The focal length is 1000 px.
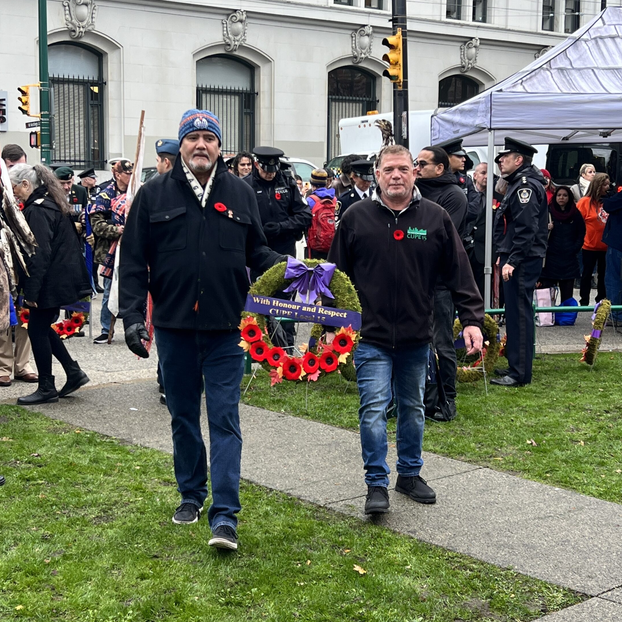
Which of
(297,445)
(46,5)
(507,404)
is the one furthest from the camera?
(46,5)

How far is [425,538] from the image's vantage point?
203 inches

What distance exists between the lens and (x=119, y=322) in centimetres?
1284

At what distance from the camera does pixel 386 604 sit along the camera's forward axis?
14.2 feet

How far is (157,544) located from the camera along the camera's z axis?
4.99 m

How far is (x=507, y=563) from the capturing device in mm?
4782

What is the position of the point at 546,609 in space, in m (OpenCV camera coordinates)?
(1.01, 1.28, 4.29)

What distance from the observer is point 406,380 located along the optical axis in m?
5.62

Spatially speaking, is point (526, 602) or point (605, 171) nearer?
point (526, 602)

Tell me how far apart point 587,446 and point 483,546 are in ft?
7.26

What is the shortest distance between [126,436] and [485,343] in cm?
352

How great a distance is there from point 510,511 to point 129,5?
2649cm

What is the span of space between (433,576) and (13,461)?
3.08m

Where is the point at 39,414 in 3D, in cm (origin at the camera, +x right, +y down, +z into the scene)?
(-210, 80, 772)

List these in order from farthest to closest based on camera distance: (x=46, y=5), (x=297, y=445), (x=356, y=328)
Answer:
(x=46, y=5) → (x=297, y=445) → (x=356, y=328)

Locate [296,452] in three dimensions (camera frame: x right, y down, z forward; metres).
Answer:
(-0.10, 0.95, 6.75)

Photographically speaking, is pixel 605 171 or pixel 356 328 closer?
pixel 356 328

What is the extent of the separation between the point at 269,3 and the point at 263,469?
27829 millimetres

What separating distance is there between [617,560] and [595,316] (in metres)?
5.39

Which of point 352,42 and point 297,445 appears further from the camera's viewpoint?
point 352,42

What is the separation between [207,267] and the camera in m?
4.90

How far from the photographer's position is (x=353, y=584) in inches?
178

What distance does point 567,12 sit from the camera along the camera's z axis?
40.4 meters
